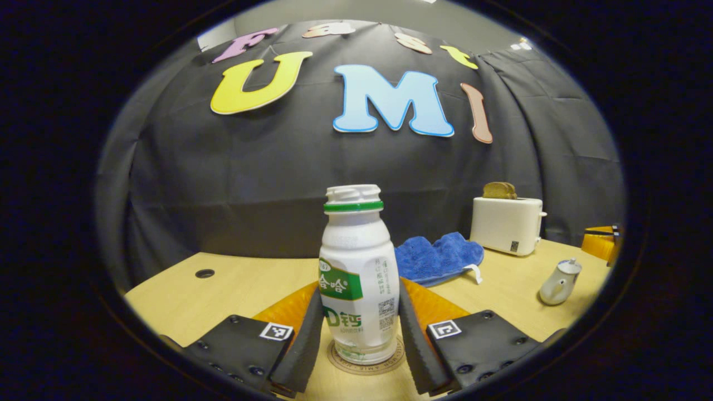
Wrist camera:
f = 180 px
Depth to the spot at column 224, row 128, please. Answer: 353 millimeters
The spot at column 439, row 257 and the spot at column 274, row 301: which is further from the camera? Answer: the spot at column 439, row 257
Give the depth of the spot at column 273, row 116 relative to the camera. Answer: 385 millimeters
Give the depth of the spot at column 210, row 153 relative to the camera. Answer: 351 millimeters
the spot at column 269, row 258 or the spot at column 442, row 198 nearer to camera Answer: the spot at column 269, row 258
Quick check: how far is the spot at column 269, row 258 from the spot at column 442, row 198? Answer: 531 millimeters
